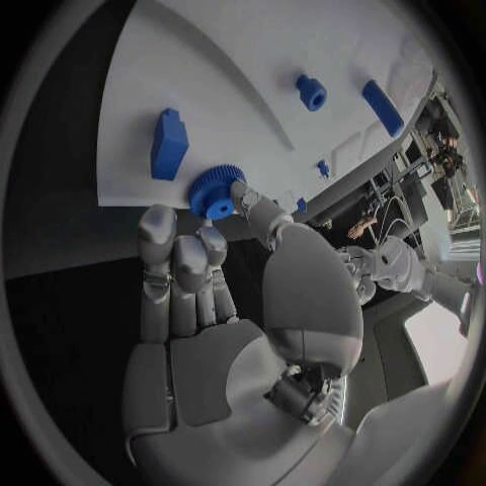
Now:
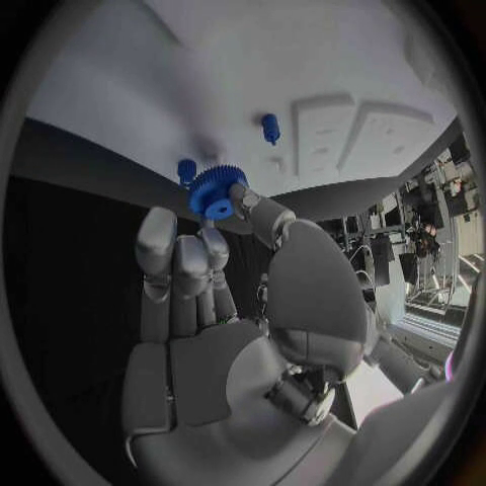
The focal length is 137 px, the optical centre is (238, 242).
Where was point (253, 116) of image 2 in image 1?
[313, 165]
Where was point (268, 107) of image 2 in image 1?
[321, 158]
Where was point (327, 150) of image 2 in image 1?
[351, 158]
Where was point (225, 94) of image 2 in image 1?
[303, 162]
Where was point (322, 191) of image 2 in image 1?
[349, 174]
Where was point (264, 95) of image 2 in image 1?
[320, 155]
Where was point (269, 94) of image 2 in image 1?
[322, 153]
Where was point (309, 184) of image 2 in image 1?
[340, 177]
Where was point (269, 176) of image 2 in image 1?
[316, 186]
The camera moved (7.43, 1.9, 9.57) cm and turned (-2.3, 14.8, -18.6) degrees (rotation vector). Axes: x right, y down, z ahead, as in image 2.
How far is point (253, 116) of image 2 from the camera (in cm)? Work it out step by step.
In image 1: (313, 165)
Lens distortion: too large to triangulate
Estimated depth ≈ 9.6 cm
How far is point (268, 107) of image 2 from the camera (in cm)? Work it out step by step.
In image 1: (321, 158)
Lens distortion: too large to triangulate
Estimated depth ≈ 8.7 cm
